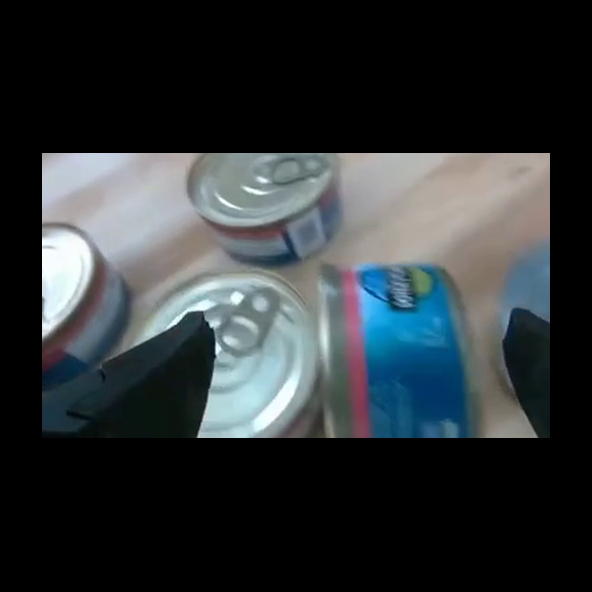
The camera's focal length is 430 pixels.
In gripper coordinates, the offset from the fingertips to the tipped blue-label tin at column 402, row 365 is 0.6 inches right, 0.8 inches down and 0.6 inches forward.
